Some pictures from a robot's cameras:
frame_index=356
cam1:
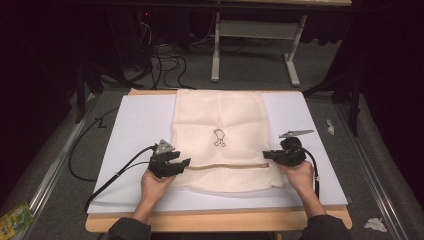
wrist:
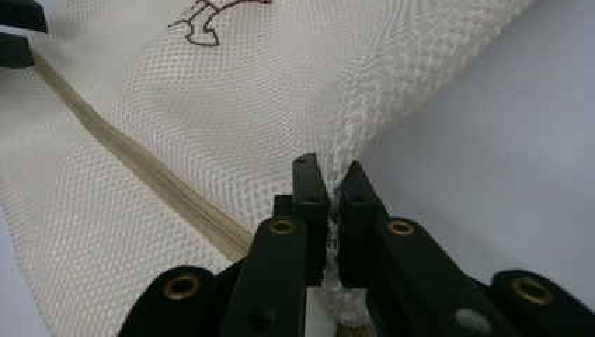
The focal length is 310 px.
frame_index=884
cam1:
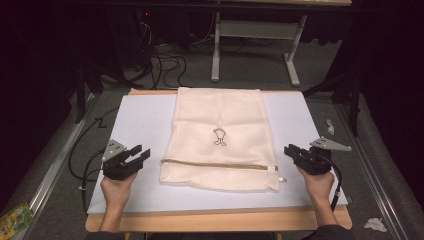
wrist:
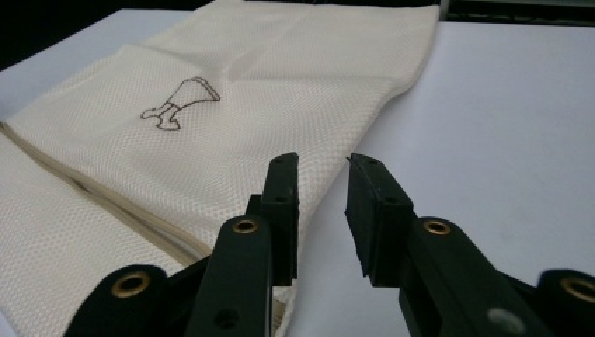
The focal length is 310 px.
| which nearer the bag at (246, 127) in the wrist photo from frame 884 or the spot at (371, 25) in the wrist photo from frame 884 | The bag at (246, 127) in the wrist photo from frame 884 |
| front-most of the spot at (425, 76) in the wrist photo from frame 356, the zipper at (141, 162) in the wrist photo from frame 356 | The spot at (425, 76) in the wrist photo from frame 356 |
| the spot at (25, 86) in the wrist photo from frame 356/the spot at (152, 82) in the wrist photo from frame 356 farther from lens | The spot at (25, 86) in the wrist photo from frame 356 |
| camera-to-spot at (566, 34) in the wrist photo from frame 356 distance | 17 cm |
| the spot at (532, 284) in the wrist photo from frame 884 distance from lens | 16 cm |
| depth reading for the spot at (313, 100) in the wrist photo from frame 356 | 18 cm |
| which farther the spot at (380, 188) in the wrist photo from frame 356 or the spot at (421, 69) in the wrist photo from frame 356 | The spot at (380, 188) in the wrist photo from frame 356 |
